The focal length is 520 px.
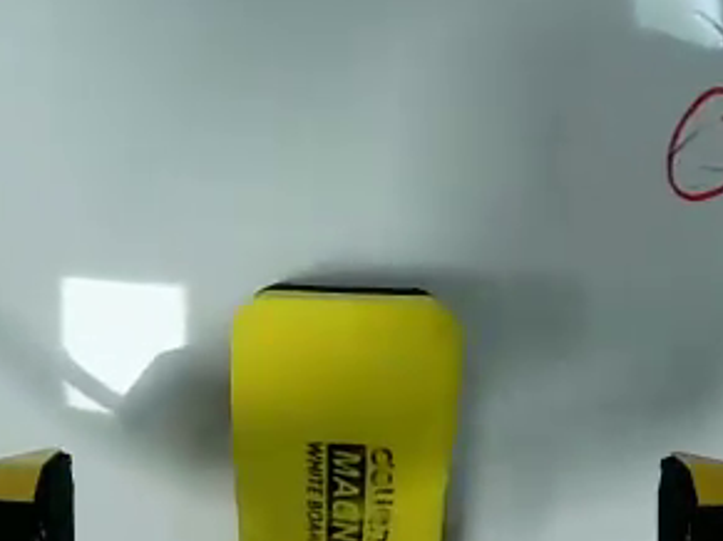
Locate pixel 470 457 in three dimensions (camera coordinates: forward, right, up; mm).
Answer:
(137, 30, -52)

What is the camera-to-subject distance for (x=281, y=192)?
0.13 m

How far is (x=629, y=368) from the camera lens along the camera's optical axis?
0.14 m

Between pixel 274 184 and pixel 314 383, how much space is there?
53mm

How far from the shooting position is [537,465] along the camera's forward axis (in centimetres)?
13.8

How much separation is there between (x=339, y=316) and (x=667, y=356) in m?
0.10

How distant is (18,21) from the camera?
0.13 m

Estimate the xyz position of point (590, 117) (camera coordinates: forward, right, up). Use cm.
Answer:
(13.3, 6.4, 4.2)

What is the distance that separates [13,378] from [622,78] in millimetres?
204

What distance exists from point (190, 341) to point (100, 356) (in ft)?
0.09

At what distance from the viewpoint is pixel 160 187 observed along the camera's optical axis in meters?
0.13

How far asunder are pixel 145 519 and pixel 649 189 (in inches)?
7.01

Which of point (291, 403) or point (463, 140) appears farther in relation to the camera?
point (463, 140)

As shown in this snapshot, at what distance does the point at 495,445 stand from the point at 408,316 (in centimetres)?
5.6

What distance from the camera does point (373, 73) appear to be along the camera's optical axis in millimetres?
131

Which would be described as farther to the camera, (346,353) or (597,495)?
(597,495)

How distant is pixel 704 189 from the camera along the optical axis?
135 millimetres

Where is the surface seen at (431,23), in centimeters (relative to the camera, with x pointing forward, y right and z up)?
(13.0, 1.9, 6.7)

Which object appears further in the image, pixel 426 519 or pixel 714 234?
pixel 714 234

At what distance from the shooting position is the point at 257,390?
0.350ft

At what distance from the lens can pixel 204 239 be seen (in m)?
0.13
